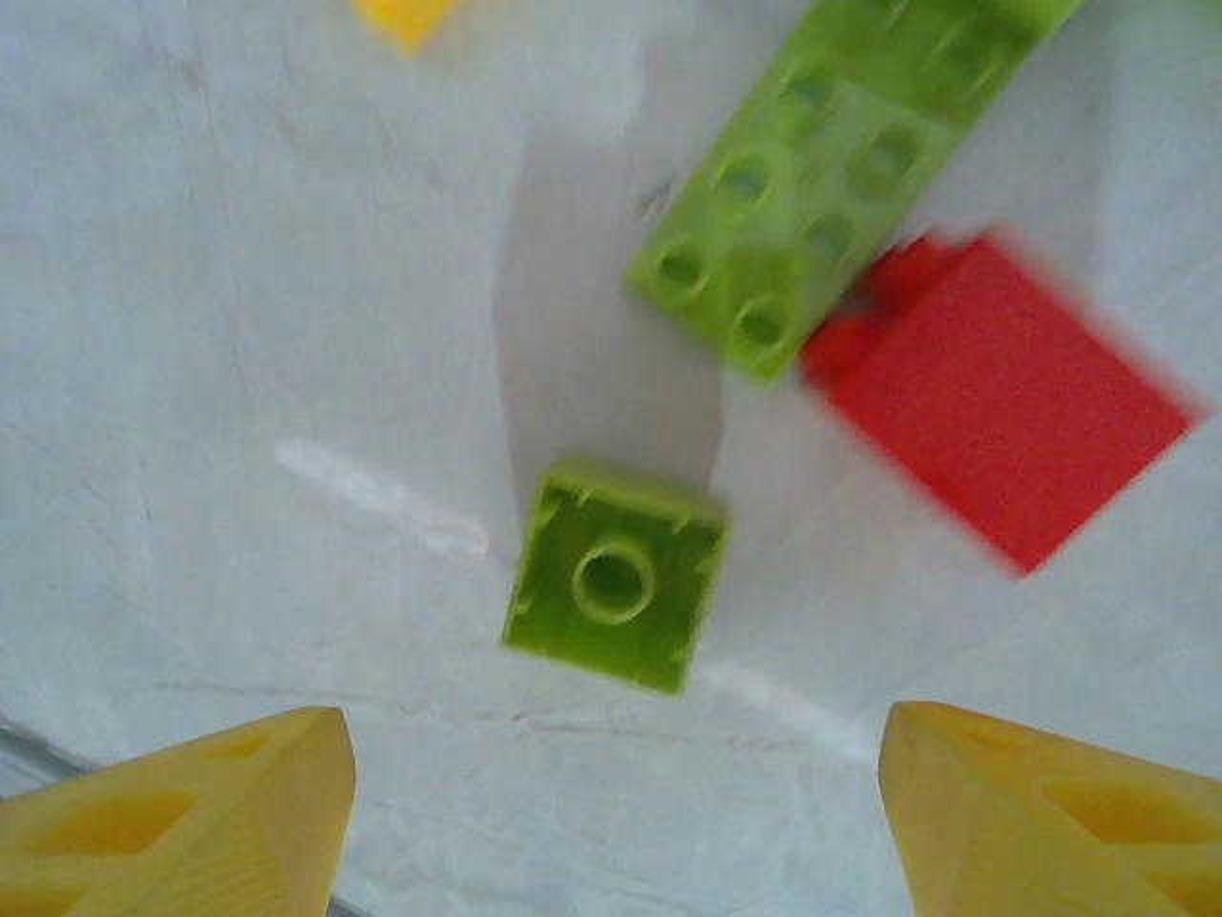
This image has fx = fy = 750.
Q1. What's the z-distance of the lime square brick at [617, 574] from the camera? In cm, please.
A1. Its depth is about 12.7 centimeters.

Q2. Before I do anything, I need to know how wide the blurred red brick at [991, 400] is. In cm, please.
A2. Probably around 3.0 centimeters.

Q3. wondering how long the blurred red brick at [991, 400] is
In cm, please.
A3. I'd guess 4.7 centimeters.

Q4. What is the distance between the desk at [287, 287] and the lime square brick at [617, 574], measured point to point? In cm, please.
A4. I get 8.4 centimeters.

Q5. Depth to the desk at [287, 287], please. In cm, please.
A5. Somewhere near 14.4 centimeters.

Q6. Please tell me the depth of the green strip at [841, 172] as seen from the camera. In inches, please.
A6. Somewhere near 4.6 inches.

